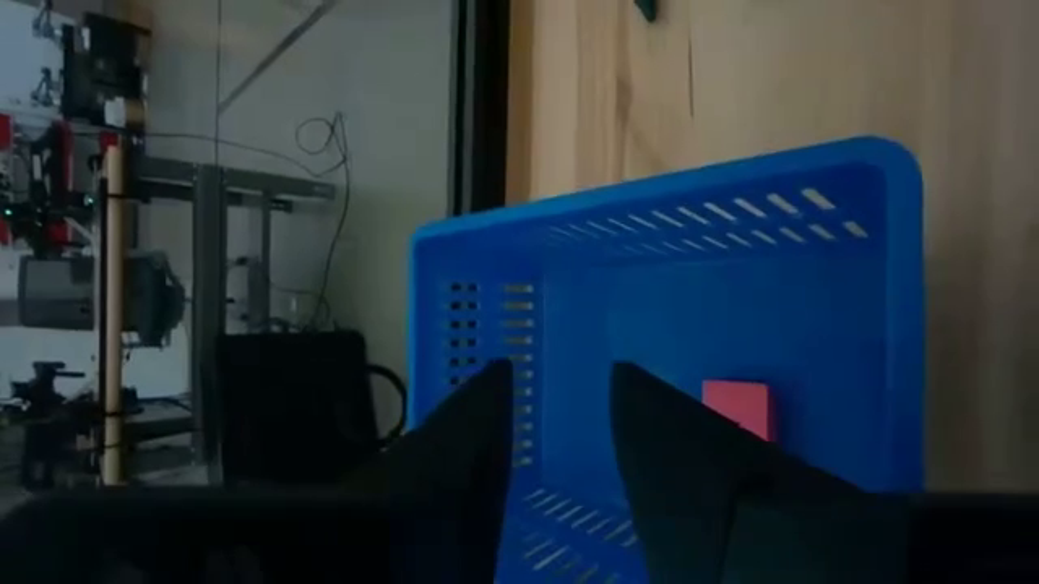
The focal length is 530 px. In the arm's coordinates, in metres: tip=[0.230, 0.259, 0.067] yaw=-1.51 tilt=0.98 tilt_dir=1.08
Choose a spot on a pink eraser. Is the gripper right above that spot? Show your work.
Pink eraser: pixel (737, 398)
Going straight down, the gripper lands at: (739, 376)
Error right in the picture ≈ 0.000 m
Error up in the picture ≈ -0.006 m
Picture right, in the arm's axes = (cos(yaw), sin(yaw)) = (cos(-1.51), sin(-1.51)) = (0.061, -0.998)
Picture up, in the arm's axes = (-sin(yaw), cos(yaw)) = (0.998, 0.061)
Move = error right × picture right + error up × picture up = 0.000 × (0.061, -0.998) + (-0.006) × (0.998, 0.061) = (-0.006, 0.000) m
New position = tip + move = (0.230, 0.259) + (-0.006, 0.000) = (0.224, 0.259) m
Distance to move = √((-0.006)² + 0.000²) = 0.006 m
Lined up (within 0.02 m)? 0.006 < 0.02, so yes
